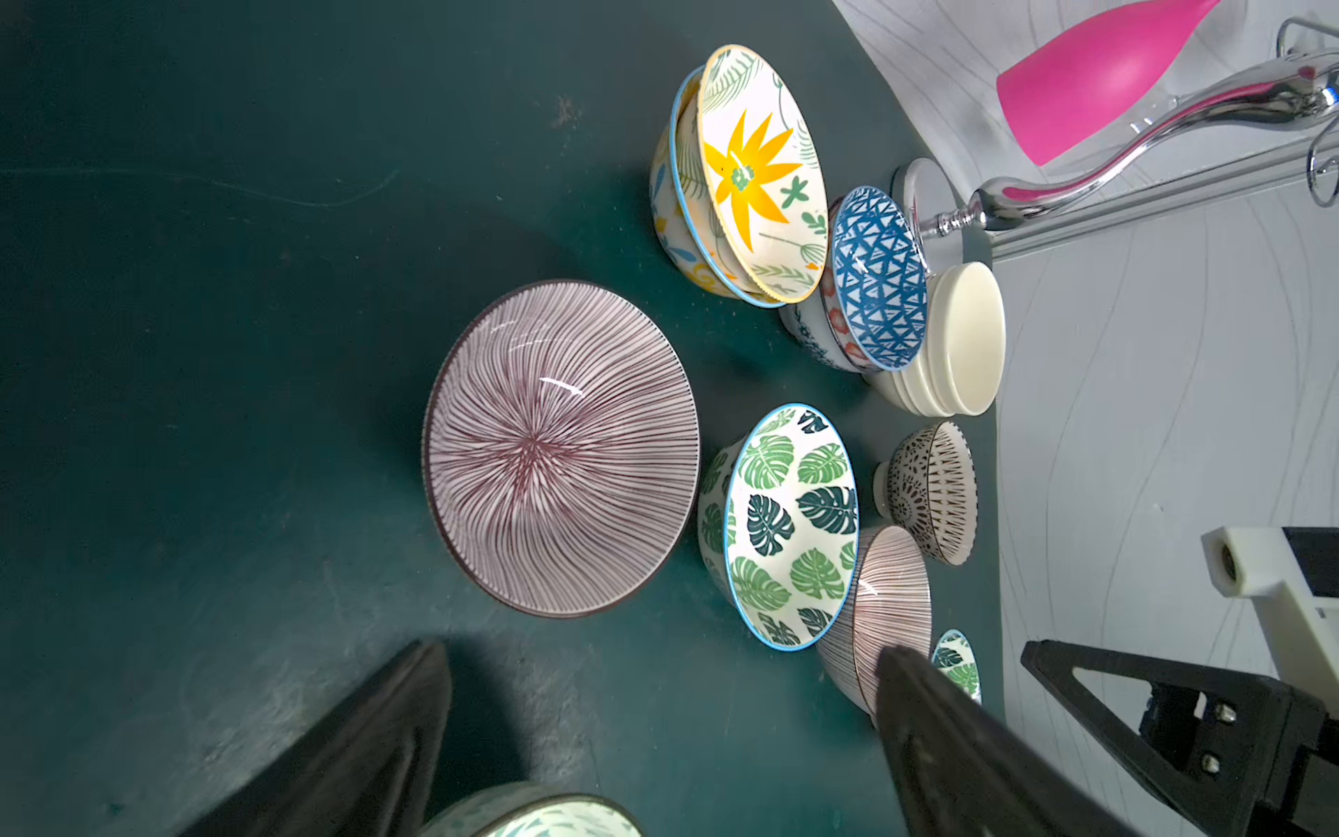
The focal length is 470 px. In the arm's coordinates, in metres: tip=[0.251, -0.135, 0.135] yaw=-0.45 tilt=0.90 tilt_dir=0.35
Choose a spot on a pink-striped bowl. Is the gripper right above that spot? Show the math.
Pink-striped bowl: pixel (560, 425)
Where the gripper would land: (517, 601)
Gap right in the picture ≈ 0.037 m
Gap up in the picture ≈ 0.057 m
Picture right, in the arm's axes = (cos(yaw), sin(yaw)) = (cos(-0.45), sin(-0.45)) = (0.900, -0.435)
Picture up, in the arm's axes = (-sin(yaw), cos(yaw)) = (0.435, 0.900)
Move = gap right × picture right + gap up × picture up = 0.037 × (0.900, -0.435) + 0.057 × (0.435, 0.900) = (0.058, 0.035) m
New position = tip + move = (0.251, -0.135) + (0.058, 0.035) = (0.309, -0.100) m
Length of the move = √(0.058² + 0.035²) = 0.068 m
Lined up (within 0.02 m)? 0.068 ≥ 0.02, so no
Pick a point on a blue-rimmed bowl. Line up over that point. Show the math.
Blue-rimmed bowl: pixel (778, 513)
Where the gripper would land: (517, 601)
Gap right in the picture ≈ 0.193 m
Gap up in the picture ≈ 0.011 m
Picture right, in the arm's axes = (cos(yaw), sin(yaw)) = (cos(-0.45), sin(-0.45)) = (0.900, -0.435)
Picture up, in the arm's axes = (-sin(yaw), cos(yaw)) = (0.435, 0.900)
Move = gap right × picture right + gap up × picture up = 0.193 × (0.900, -0.435) + 0.011 × (0.435, 0.900) = (0.178, -0.074) m
New position = tip + move = (0.251, -0.135) + (0.178, -0.074) = (0.429, -0.209) m
Length of the move = √(0.178² + (-0.074)²) = 0.193 m
Lined up before the move (within 0.02 m)? 0.193 ≥ 0.02, so no
